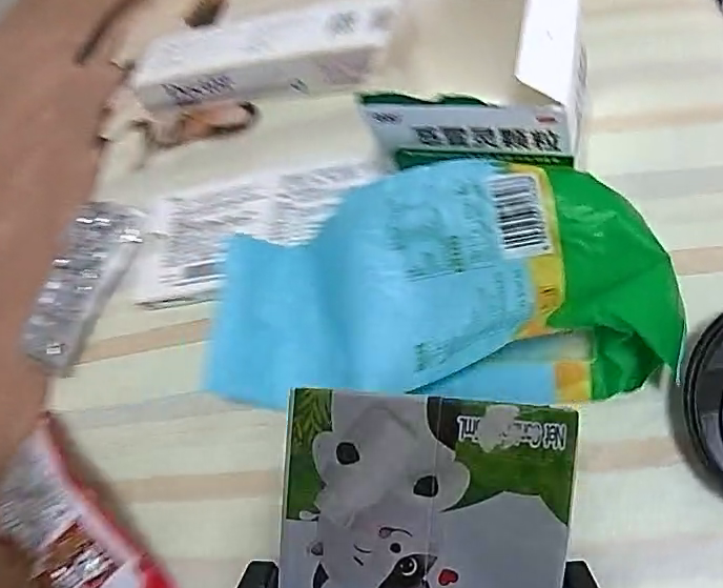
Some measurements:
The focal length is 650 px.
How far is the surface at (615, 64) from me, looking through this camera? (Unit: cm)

Approx. 33.0 cm.

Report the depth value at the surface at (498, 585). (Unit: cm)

Approx. 8.9 cm.

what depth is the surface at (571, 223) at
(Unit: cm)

Approx. 23.4 cm.

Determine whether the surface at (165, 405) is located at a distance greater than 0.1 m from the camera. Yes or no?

Yes.

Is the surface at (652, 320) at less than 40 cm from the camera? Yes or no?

Yes.

